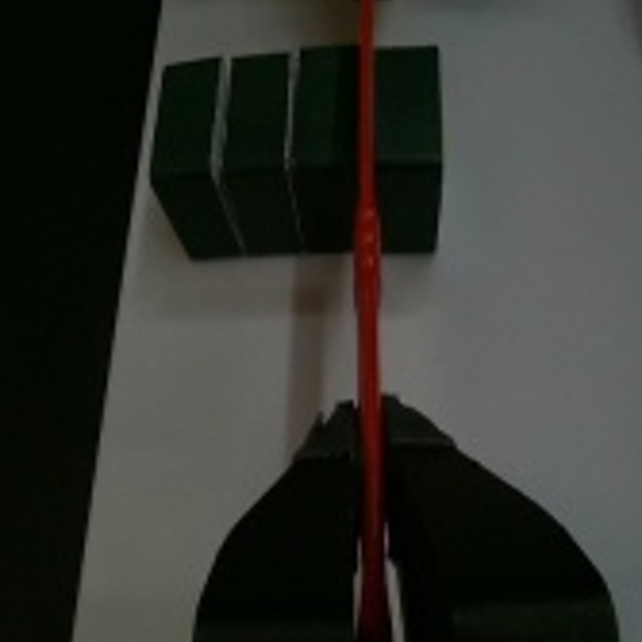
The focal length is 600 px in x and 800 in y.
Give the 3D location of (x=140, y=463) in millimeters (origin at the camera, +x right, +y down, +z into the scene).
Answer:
(-59, 35, 195)

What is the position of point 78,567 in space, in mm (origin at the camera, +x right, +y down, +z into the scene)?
(-75, 57, 185)

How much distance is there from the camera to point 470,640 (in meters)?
0.07

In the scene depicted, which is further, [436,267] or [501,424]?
[436,267]

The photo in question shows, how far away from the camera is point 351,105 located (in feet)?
0.61

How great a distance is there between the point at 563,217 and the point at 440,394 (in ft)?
0.22

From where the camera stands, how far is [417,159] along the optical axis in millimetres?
177

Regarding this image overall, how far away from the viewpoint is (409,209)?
19.2 centimetres

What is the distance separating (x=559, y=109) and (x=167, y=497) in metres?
0.17

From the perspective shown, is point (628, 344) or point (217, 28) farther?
point (217, 28)

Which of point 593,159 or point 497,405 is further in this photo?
point 593,159

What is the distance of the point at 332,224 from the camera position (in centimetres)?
20.1

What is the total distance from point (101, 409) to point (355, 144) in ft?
0.35

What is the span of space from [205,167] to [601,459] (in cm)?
13.7

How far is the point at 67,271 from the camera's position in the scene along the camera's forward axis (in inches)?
8.90

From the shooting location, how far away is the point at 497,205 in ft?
0.70

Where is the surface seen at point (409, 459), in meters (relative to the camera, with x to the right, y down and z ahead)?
(0.016, 0.019, 0.106)

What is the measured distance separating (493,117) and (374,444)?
0.475ft

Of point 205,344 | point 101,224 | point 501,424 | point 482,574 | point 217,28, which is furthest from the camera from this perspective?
point 217,28

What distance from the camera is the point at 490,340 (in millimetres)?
196

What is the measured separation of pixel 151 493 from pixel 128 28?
0.527ft

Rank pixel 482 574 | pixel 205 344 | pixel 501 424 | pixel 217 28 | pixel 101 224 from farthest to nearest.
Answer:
pixel 217 28
pixel 101 224
pixel 205 344
pixel 501 424
pixel 482 574

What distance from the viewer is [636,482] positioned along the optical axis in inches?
6.86
